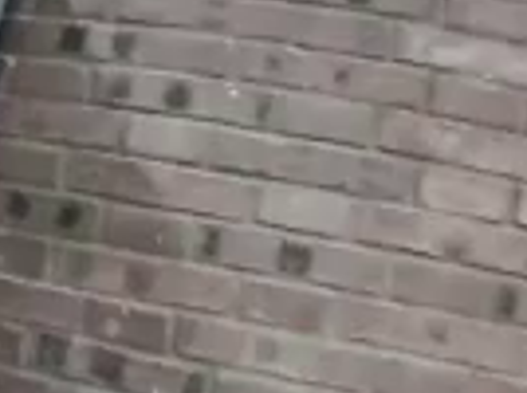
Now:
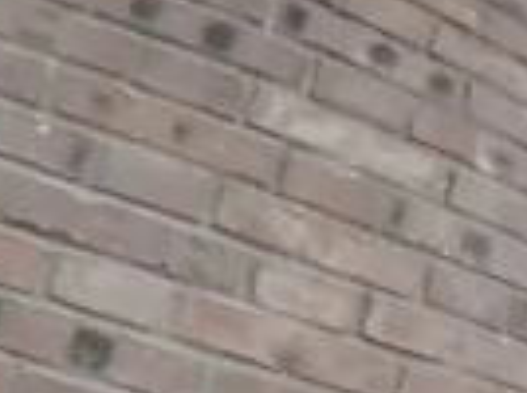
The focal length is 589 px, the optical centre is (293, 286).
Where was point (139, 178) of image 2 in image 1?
[314, 119]
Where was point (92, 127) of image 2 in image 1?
[270, 85]
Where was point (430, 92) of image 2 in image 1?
out of view
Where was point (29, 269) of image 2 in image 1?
[238, 202]
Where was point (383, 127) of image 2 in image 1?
[514, 41]
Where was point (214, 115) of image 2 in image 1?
[367, 58]
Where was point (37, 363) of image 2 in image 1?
[254, 273]
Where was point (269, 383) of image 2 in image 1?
[440, 270]
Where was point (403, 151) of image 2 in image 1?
out of view
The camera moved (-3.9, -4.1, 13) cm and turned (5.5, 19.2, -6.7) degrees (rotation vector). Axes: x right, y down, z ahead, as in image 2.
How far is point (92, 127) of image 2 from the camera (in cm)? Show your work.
Match in image 1: (270, 85)
Lens distortion: too large to triangulate
Estimated depth: about 55.7 cm
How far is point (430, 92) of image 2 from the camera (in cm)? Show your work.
Match in image 1: out of view, so can't triangulate
Estimated depth: about 67.0 cm
